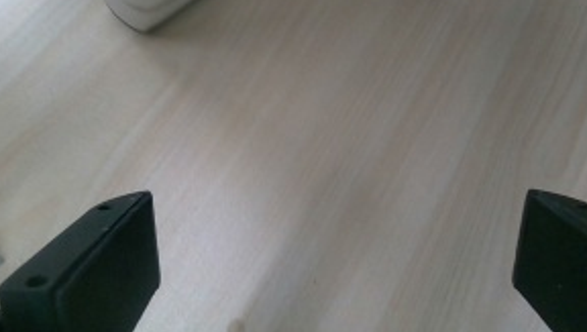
**I want the one farther from the camera, point (80, 284) or point (284, 206). Tell me briefly.**
Probably point (284, 206).

**Which of these is closer to the viewer: point (396, 290) or point (131, 261)? Tell me briefly.**
Point (131, 261), by the look of it.

**How far is point (251, 170) from me, looking through this camera? Measure in cm. Tell me briefly.**
Point (251, 170) sits about 17.7 centimeters away.

